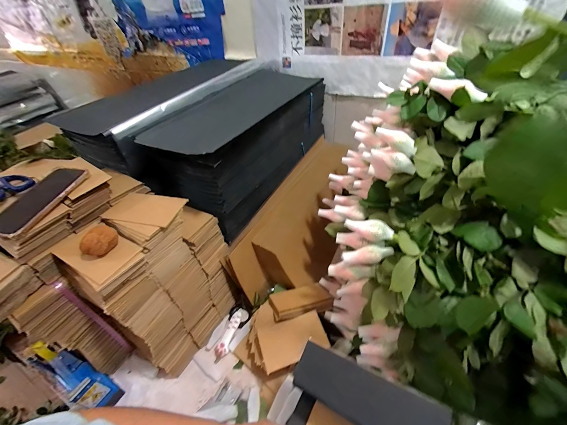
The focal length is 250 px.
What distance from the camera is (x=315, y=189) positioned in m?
0.790

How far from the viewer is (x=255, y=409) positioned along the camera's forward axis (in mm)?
530

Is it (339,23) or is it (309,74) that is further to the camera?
(309,74)

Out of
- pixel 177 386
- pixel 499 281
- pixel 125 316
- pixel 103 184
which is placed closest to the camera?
pixel 499 281

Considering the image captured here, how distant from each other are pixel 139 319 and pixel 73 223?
212 millimetres

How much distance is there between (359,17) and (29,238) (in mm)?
906

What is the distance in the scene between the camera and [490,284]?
37.8 centimetres

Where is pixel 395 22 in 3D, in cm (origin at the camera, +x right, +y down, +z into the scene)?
(29.7, -50.6, 67.0)

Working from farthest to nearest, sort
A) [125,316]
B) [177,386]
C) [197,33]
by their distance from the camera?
1. [197,33]
2. [177,386]
3. [125,316]

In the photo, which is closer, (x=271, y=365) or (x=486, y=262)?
(x=486, y=262)

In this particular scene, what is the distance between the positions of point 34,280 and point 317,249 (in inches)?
23.87

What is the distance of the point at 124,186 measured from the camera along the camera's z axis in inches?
20.96

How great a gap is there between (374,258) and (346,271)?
56 mm

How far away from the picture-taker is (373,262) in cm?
43.0

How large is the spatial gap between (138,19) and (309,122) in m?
1.135

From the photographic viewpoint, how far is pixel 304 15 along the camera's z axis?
2.546ft

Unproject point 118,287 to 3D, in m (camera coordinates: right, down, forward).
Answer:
(-0.269, 0.123, 0.412)

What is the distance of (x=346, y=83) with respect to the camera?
82.7cm

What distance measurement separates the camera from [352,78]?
80.6 cm

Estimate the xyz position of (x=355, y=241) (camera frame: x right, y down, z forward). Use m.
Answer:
(0.131, 0.054, 0.462)

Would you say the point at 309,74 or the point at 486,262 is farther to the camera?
the point at 309,74

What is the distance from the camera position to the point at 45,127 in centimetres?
130.7

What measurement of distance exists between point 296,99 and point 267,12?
1.231 feet
